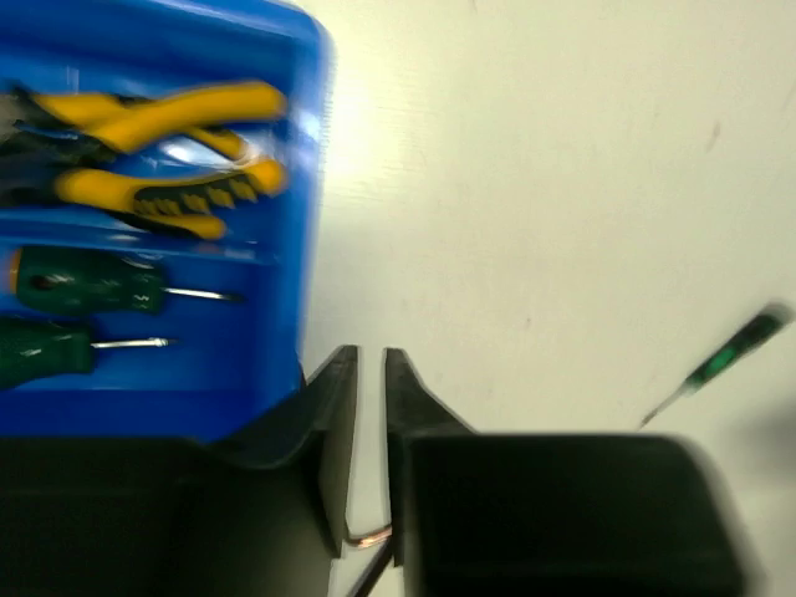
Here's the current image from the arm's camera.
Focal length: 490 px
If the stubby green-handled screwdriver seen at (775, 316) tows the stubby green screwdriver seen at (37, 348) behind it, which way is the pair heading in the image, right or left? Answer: Right.
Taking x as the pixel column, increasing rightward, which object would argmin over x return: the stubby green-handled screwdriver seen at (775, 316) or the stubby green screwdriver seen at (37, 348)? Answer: The stubby green screwdriver.
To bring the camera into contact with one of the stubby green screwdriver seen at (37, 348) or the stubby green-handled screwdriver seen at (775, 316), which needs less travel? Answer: The stubby green screwdriver.
